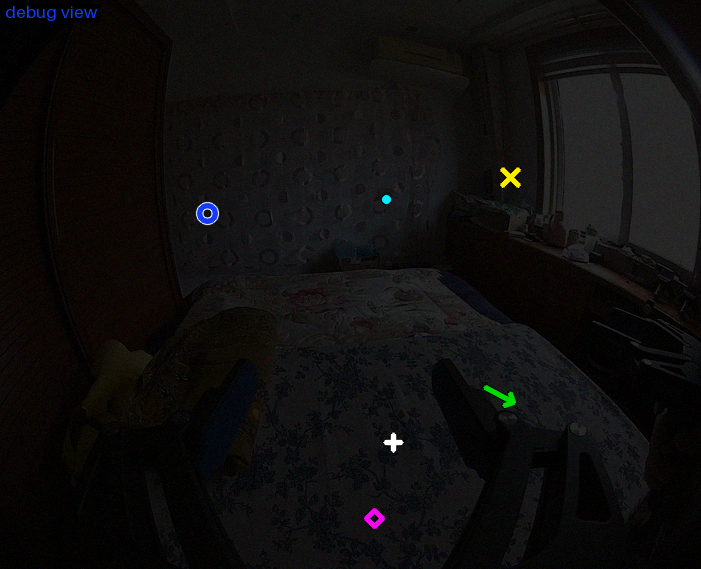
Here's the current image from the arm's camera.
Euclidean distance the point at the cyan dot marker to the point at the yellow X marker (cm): 112.8
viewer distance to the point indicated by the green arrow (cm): 30.1
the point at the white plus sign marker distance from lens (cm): 26.9
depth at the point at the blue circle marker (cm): 184.4
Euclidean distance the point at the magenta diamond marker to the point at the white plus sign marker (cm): 9.7
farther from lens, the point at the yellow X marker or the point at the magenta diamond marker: point at the yellow X marker
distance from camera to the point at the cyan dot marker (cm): 208.3
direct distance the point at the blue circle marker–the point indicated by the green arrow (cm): 215.9
